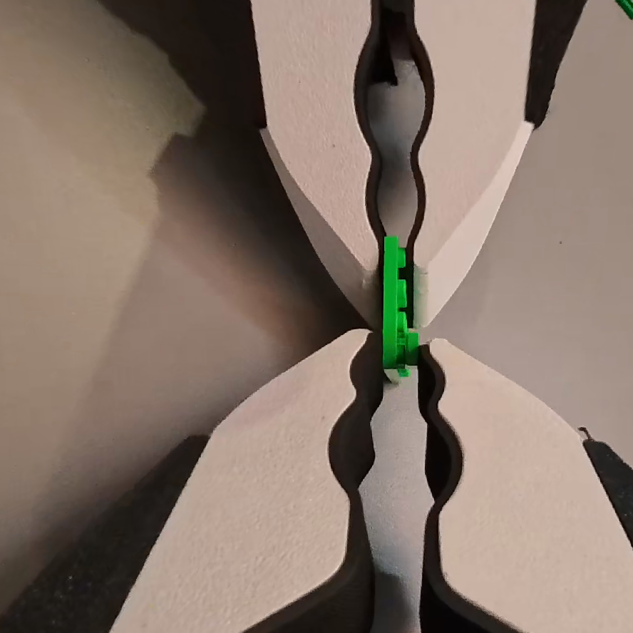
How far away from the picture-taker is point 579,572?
6.5cm

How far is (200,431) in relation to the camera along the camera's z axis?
0.141 m

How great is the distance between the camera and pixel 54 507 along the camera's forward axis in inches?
4.92

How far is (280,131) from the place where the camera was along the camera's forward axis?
0.461ft

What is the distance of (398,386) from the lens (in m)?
0.164

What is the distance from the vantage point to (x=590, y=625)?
0.058m

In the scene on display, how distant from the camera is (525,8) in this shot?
12.6cm
